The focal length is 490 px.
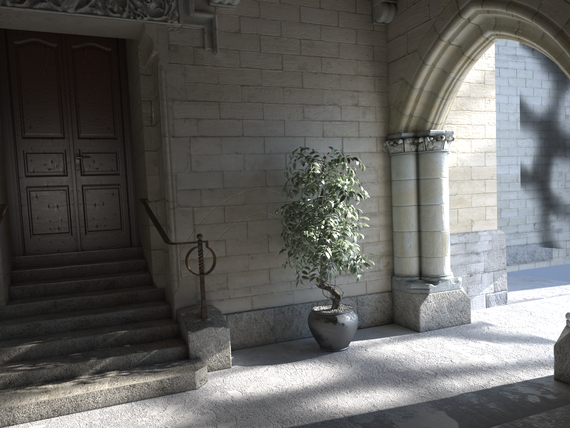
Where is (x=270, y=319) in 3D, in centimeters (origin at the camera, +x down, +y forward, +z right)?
(69, 411, -12)

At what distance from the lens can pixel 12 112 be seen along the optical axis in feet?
14.3

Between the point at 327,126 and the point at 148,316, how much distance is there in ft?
7.11

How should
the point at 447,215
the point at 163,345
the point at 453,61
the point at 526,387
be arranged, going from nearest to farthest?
the point at 526,387 < the point at 163,345 < the point at 453,61 < the point at 447,215

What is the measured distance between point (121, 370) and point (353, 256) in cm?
182

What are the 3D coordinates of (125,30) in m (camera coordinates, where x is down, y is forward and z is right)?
(-1.57, 3.76, -1.22)

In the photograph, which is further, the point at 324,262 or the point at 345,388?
the point at 324,262

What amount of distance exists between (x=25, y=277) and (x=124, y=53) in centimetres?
223

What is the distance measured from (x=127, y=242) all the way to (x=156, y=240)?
0.81m

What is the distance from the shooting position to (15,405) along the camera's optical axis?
278 centimetres

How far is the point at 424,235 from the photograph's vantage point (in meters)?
4.37

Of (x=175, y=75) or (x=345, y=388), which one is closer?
(x=345, y=388)

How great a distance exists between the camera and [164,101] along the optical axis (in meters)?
3.70

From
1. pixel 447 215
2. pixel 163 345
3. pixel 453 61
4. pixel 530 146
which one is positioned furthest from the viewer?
pixel 530 146

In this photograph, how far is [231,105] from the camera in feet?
12.8

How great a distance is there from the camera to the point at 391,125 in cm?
447

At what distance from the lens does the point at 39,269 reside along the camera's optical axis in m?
4.21

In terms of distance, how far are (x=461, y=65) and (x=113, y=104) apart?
3125 mm

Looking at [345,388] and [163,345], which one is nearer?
[345,388]

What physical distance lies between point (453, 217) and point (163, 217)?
2790 millimetres

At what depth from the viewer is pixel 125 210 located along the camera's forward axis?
4.76m

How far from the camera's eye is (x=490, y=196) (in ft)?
16.5

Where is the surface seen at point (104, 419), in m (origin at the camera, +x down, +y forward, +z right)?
(1.04, 2.80, -1.03)
